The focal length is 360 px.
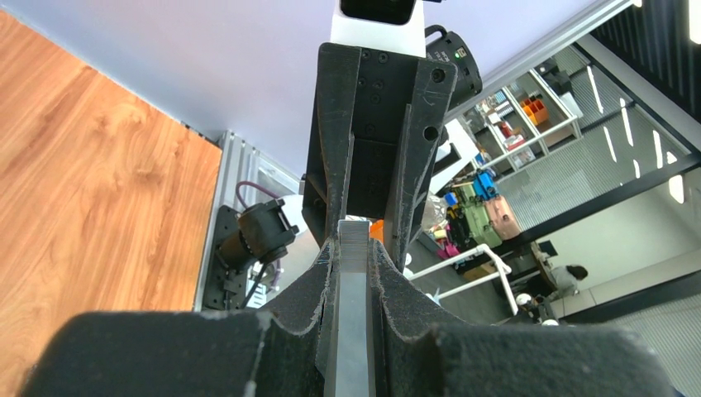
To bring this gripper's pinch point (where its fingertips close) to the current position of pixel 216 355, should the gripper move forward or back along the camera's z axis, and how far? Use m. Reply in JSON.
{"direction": "back", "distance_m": 0.118}

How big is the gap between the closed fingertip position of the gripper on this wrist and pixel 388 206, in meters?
0.057

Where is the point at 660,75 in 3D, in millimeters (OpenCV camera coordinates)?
(2920, -1216, 3406)

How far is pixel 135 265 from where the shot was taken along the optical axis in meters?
0.482

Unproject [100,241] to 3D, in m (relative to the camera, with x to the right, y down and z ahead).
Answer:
(-0.333, 0.052, 0.459)

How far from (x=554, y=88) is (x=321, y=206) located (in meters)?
4.514

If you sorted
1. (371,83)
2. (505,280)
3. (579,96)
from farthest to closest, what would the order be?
1. (579,96)
2. (505,280)
3. (371,83)

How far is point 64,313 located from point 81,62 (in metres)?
0.409

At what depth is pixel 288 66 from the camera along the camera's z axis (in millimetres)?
694

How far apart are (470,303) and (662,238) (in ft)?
5.889

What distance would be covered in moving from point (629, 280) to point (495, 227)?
1.228 m

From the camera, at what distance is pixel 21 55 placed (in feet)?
1.632

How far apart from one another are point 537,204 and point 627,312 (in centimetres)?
120.4

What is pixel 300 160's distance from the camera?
88.8cm

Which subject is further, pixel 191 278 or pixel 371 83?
pixel 191 278

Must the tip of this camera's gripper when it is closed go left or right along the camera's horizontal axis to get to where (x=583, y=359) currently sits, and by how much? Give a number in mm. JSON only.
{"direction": "right", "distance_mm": 21}

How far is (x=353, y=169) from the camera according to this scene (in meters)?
0.221

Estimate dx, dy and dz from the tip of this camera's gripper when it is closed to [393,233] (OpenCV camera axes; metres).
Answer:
(0.018, -0.003, 0.015)

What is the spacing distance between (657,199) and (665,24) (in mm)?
1551

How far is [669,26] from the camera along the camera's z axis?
309.5 cm

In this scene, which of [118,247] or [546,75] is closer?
[118,247]

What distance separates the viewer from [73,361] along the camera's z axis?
31 mm

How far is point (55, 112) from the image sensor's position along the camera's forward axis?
0.496 m

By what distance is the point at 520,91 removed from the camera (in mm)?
4054

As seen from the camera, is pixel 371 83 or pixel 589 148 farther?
pixel 589 148

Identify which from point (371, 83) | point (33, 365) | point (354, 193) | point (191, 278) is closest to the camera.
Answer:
point (371, 83)

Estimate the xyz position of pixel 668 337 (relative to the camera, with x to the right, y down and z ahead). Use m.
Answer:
(2.466, 1.076, 2.801)
